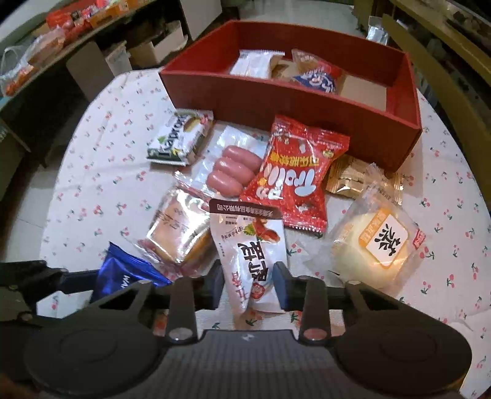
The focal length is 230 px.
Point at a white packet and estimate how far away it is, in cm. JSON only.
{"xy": [248, 233], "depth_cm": 15.1}
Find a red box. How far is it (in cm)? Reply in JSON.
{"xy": [196, 79], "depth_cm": 21.1}
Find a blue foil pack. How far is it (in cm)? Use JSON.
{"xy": [121, 269], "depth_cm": 17.4}
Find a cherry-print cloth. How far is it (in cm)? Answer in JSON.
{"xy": [108, 194], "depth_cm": 23.6}
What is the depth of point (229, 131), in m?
0.23
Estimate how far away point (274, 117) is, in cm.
21.6
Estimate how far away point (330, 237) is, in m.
0.18
